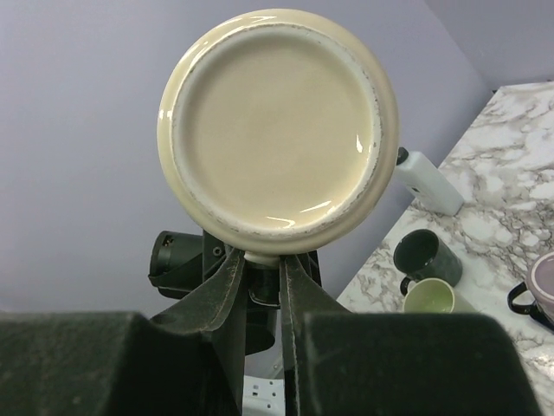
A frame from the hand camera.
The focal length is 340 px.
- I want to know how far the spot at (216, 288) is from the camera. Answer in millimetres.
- ~96 millimetres.
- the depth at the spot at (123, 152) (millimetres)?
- ~648 millimetres.
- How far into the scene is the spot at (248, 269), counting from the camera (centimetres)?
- ~12 centimetres.
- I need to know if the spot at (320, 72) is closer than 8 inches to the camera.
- Yep.
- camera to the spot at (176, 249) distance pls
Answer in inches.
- ~12 inches.
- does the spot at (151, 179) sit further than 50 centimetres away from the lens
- Yep.
